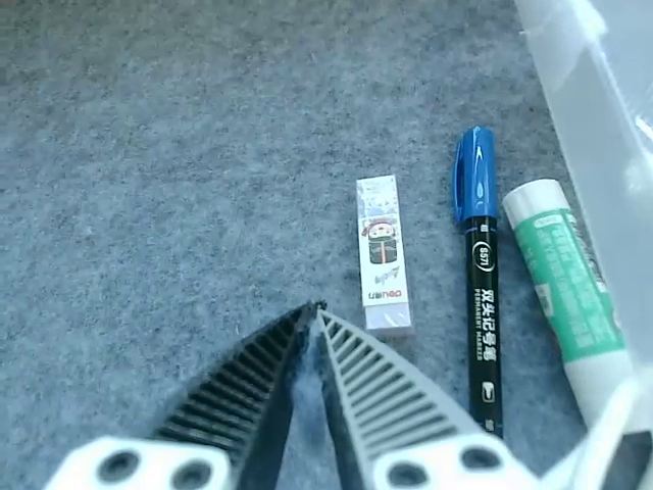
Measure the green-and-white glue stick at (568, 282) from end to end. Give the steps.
True size ≈ 7.3 cm
Edge pixels: (530, 182), (610, 394)
Size in the image = √((610 - 530)² + (394 - 182)²) = 227 px
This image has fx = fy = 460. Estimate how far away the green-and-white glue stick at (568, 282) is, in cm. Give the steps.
Distance from the camera = focal length × true size / size in the image = 460 × 7.3 / 227 = 14.8 cm
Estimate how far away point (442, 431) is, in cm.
8.4
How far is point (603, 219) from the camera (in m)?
0.168
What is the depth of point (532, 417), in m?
0.149
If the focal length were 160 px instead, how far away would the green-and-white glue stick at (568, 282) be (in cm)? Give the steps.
Distance from the camera = focal length × true size / size in the image = 160 × 7.3 / 227 = 5.1 cm
